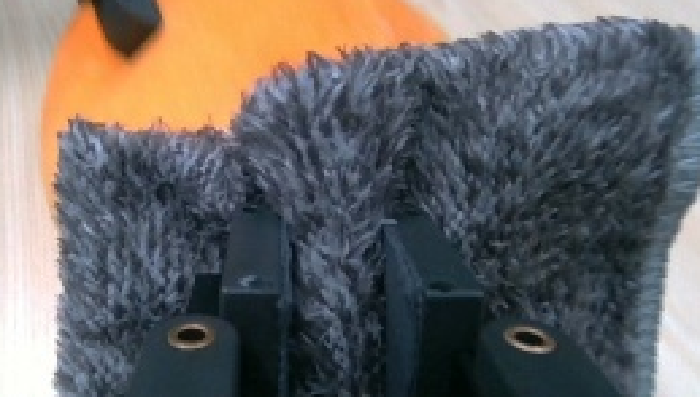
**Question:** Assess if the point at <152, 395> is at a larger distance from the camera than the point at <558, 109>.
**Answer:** no

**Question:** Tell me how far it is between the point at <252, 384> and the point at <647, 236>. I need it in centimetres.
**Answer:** 7.1 centimetres

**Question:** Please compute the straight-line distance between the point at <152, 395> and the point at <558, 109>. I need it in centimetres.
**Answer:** 6.9 centimetres

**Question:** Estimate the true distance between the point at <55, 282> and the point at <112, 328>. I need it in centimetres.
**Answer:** 11.6 centimetres

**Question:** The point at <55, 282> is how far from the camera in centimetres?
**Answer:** 18.8 centimetres

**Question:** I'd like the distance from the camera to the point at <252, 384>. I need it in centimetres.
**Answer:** 7.3 centimetres

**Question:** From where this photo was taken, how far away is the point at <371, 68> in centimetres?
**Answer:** 8.7 centimetres

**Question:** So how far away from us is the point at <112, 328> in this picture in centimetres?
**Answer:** 9.0 centimetres

